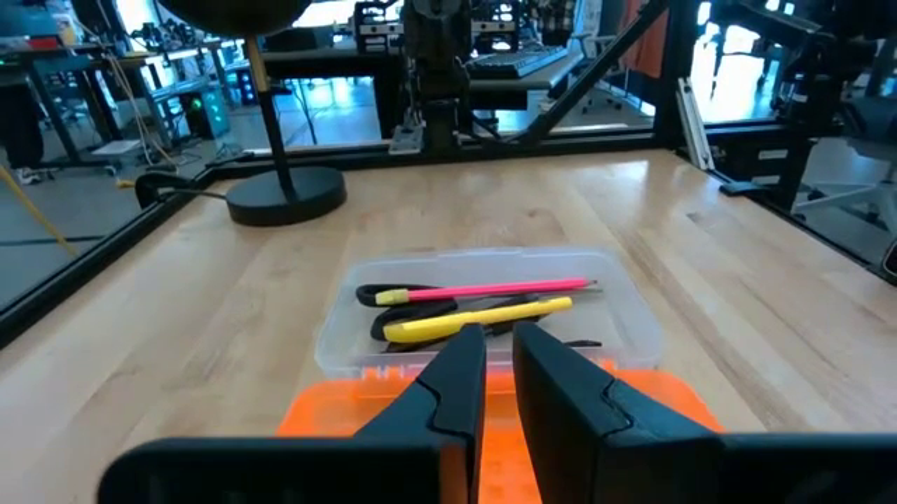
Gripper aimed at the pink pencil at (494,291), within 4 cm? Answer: No
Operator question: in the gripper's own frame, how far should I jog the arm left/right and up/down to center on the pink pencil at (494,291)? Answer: 0.9 in to the right and 3.8 in down
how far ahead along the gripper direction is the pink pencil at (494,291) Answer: 9.5 in
